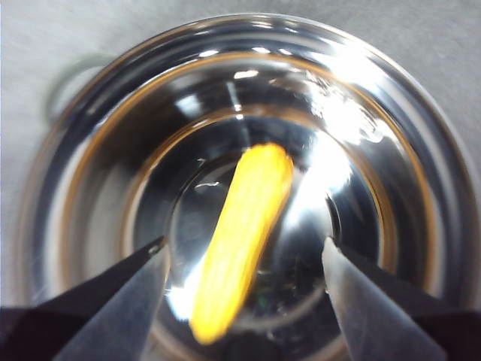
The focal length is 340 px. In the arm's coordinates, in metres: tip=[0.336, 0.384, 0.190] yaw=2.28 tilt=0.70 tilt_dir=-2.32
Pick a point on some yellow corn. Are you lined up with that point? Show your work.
Yellow corn: pixel (255, 189)
Going straight down, the gripper lands at: (257, 263)
Error right in the image: about -0.001 m
Error up in the image: about 0.045 m
Image right, in the arm's axes = (cos(yaw), sin(yaw)) = (cos(2.28), sin(2.28)) = (-0.651, 0.759)
Image up, in the arm's axes = (-sin(yaw), cos(yaw)) = (-0.759, -0.651)
Move = error right * image right + error up * image up = -0.001 * (-0.651, 0.759) + 0.045 * (-0.759, -0.651) = (-0.034, -0.030) m
Target = tip + move = (0.336, 0.384) + (-0.034, -0.030) = (0.302, 0.354) m
Length of the move = sqrt((-0.034)^2 + (-0.030)^2) = 0.045 m
Lined up (within 0.02 m)? 0.045 >= 0.02, so no
